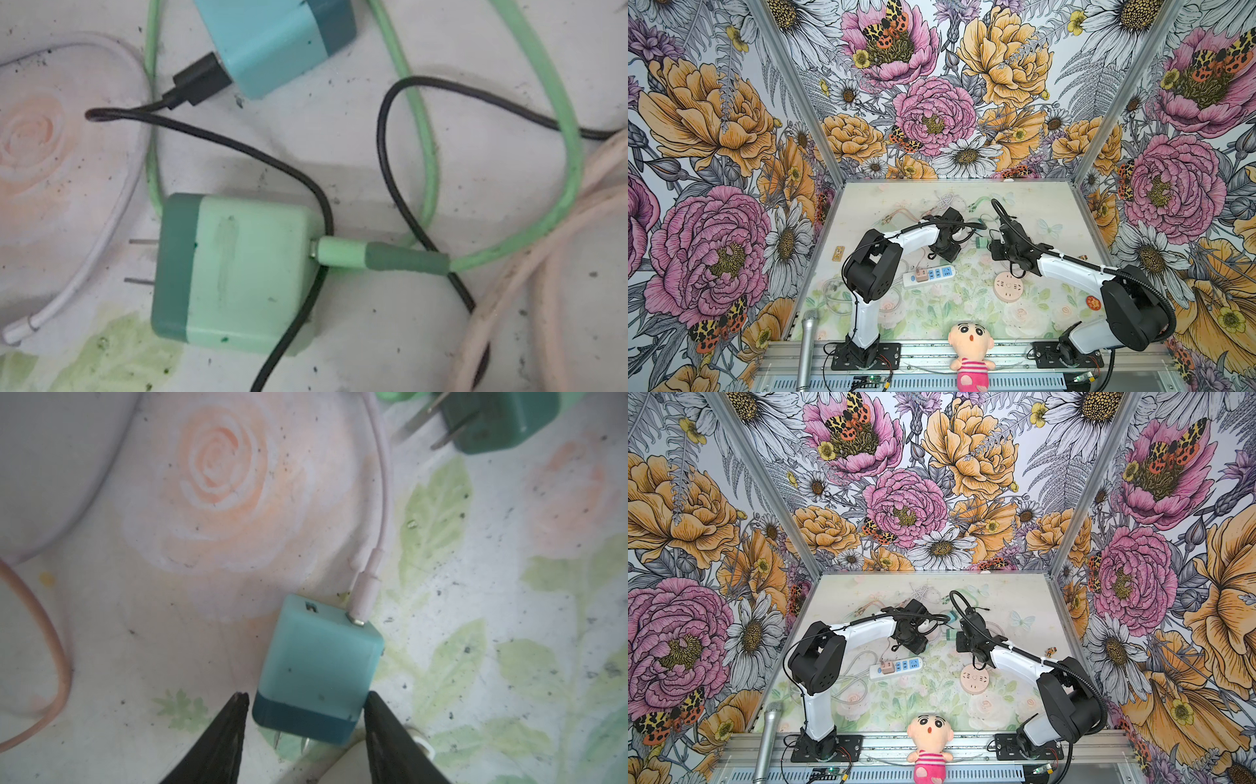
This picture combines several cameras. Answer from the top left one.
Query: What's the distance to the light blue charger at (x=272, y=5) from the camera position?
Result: 174 mm
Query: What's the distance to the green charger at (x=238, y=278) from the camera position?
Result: 149 mm
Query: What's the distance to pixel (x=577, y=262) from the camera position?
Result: 161 mm
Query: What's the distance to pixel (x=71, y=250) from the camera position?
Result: 194 mm
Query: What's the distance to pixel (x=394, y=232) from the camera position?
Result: 174 mm
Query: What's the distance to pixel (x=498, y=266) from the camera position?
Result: 165 mm
